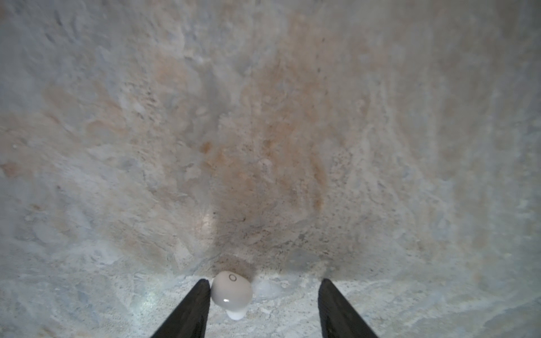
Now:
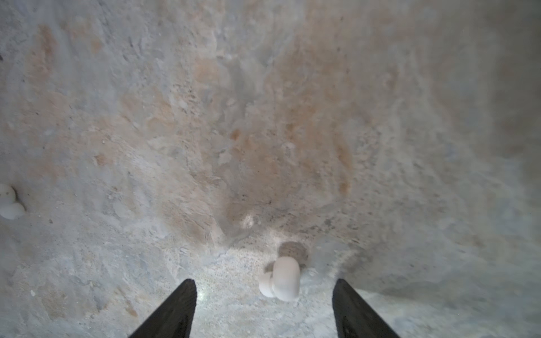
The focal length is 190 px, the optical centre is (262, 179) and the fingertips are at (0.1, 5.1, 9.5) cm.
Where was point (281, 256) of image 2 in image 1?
[255, 272]
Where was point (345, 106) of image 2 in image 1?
[322, 126]
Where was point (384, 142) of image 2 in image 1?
[355, 163]
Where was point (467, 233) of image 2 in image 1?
[413, 240]
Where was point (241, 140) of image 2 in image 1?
[213, 154]
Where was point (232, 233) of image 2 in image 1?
[200, 253]
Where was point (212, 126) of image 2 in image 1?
[178, 137]
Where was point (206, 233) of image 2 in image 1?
[169, 255]
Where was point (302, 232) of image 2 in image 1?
[276, 248]
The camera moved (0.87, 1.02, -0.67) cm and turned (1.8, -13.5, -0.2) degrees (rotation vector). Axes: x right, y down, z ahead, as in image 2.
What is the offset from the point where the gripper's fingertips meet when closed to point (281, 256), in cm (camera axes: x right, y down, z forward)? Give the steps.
In image 1: (255, 272)
Lens distortion: small
Without the rotation = (255, 272) rotated by (-1.8, 13.5, 0.2) degrees = (300, 281)
Disparity in y = 281 - 256 = 25 px
Pixels from centre = 281 - 179 = 102 px
Depth = (focal length * move down - pixels from centre * move ahead) / disparity = (190 * 1.02 - 102 * (-0.67)) / 25 = (193.8 - (-68.34)) / 25 = 262.14 / 25 = 10.5 cm
Right of the camera ≈ 1.1 cm
Down from the camera ≈ 4.0 cm
Offset = (right, down, depth) - fingertips = (1.1, 4.0, 10.5) - (0.1, 5.1, 9.5) = (1.0, -1.1, 1.0) cm
Between the fingers? maybe
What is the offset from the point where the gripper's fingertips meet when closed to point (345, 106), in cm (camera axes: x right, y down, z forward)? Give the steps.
In image 1: (322, 126)
Lens distortion: small
Without the rotation = (322, 126) rotated by (-1.8, 13.5, 0.2) degrees = (376, 127)
Disparity in x = 376 - 345 = 31 px
Pixels from centre = 376 - 262 = 114 px
Depth = (focal length * move right - pixels from centre * move ahead) / disparity = (190 * 0.87 - 114 * (-0.67)) / 31 = (165.3 - (-76.38)) / 31 = 241.68 / 31 = 7.8 cm
Right of the camera ≈ 3.4 cm
Down from the camera ≈ -2.8 cm
Offset = (right, down, depth) - fingertips = (3.4, -2.8, 7.8) - (0.1, 5.1, 9.5) = (3.3, -7.9, -1.7) cm
Between the fingers? no
